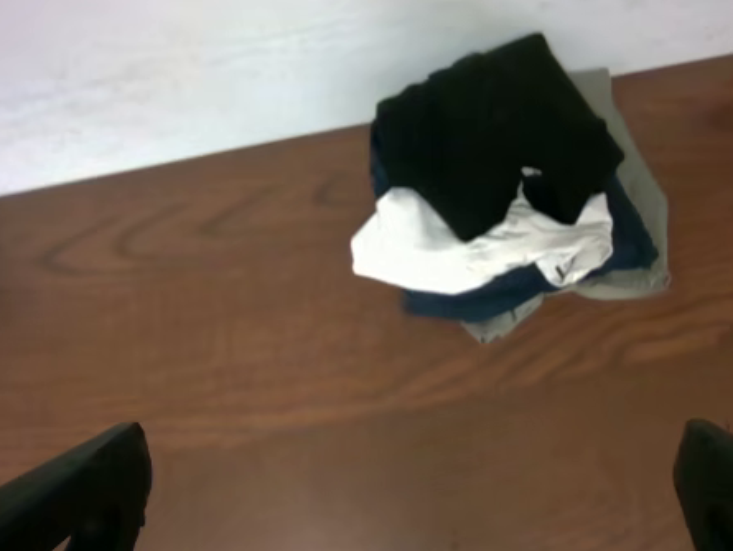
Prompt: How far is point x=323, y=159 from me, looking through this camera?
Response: around 0.661 meters

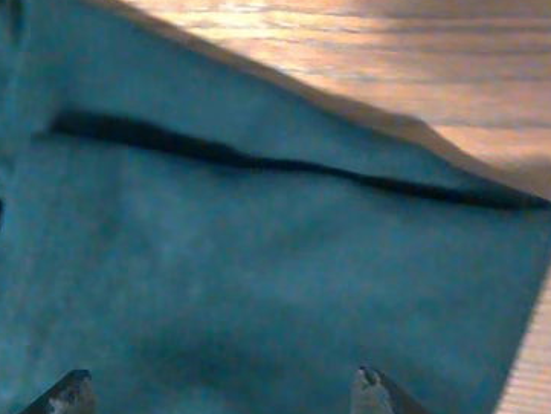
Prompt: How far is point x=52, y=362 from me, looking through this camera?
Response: around 0.220 meters

